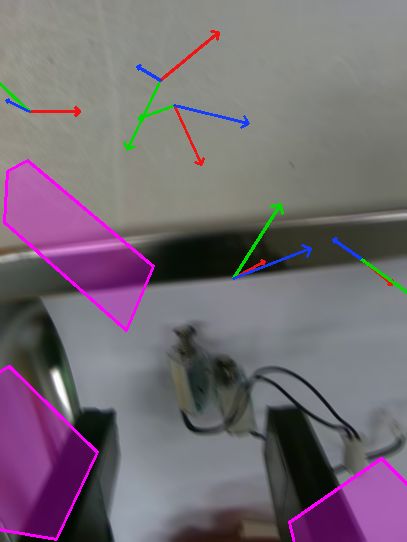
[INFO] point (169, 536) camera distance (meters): 0.15
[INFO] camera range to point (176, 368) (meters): 0.11
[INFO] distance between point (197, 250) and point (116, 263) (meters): 0.02
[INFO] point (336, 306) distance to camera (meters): 0.11
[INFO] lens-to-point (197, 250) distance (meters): 0.07
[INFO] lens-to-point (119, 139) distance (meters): 0.10
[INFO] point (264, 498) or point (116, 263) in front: point (116, 263)
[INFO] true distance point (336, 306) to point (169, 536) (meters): 0.13
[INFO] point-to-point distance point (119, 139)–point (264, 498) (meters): 0.15
